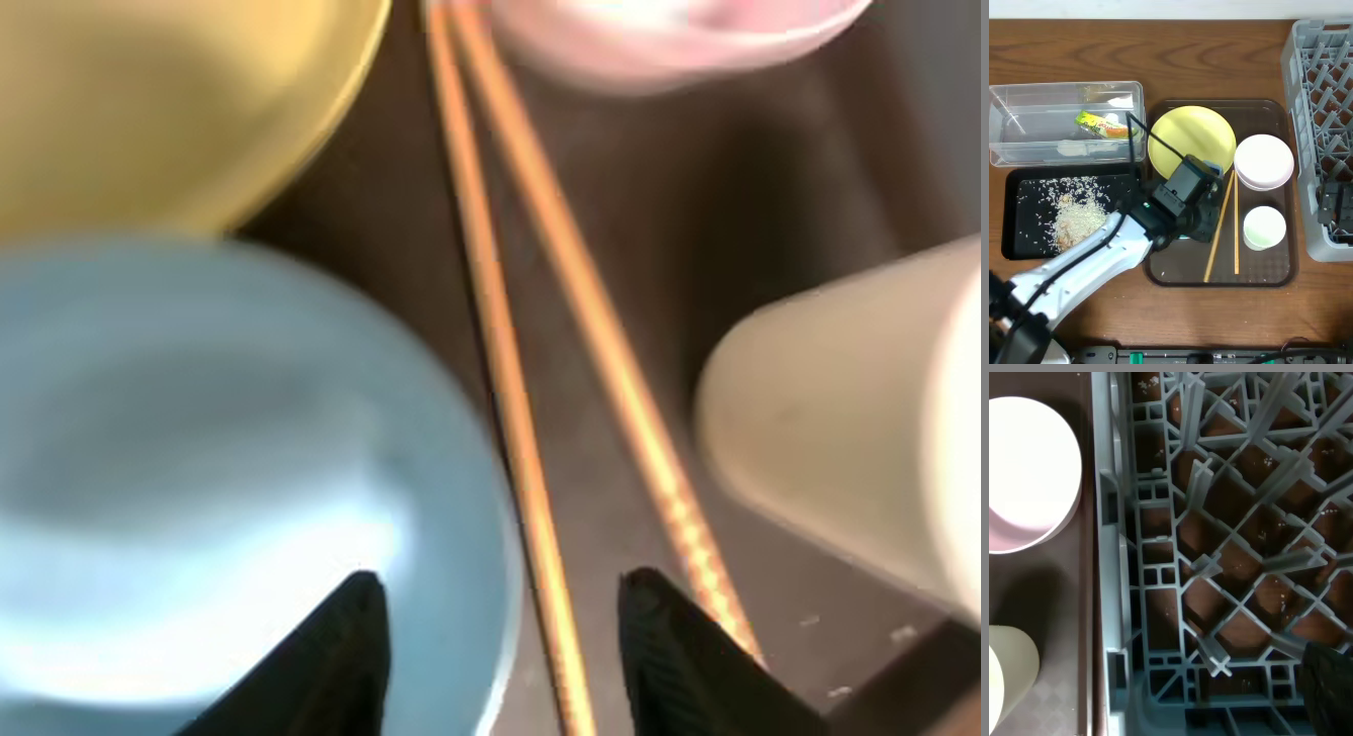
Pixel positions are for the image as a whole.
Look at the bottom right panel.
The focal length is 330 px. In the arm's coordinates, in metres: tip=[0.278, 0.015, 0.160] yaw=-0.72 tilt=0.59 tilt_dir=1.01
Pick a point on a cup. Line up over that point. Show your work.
Cup: at (1016, 662)
Spot straight below the gripper: (1154, 630)
Error right in the image ≈ -0.087 m
Error up in the image ≈ -0.019 m
Image right, in the arm's axes = (cos(yaw), sin(yaw)) = (cos(-0.72), sin(-0.72)) = (0.752, -0.659)
Image up, in the arm's axes = (-sin(yaw), cos(yaw)) = (0.659, 0.752)
Move = error right * image right + error up * image up = -0.087 * (0.752, -0.659) + (-0.019) * (0.659, 0.752) = (-0.078, 0.043) m
Target = tip + move = (0.278, 0.015) + (-0.078, 0.043) = (0.200, 0.058) m
Length of the move = sqrt((-0.078)^2 + 0.043^2) = 0.089 m
Lined up already (within 0.02 m)? 0.089 >= 0.02, so no
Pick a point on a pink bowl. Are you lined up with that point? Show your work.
Pink bowl: at (1004, 473)
Spot straight below the gripper: (1154, 630)
Error right in the image ≈ -0.129 m
Error up in the image ≈ 0.130 m
Image right, in the arm's axes = (cos(yaw), sin(yaw)) = (cos(-0.72), sin(-0.72)) = (0.752, -0.659)
Image up, in the arm's axes = (-sin(yaw), cos(yaw)) = (0.659, 0.752)
Move = error right * image right + error up * image up = -0.129 * (0.752, -0.659) + 0.130 * (0.659, 0.752) = (-0.011, 0.183) m
Target = tip + move = (0.278, 0.015) + (-0.011, 0.183) = (0.267, 0.198) m
Length of the move = sqrt((-0.011)^2 + 0.183^2) = 0.183 m
Lined up (within 0.02 m)? 0.183 >= 0.02, so no
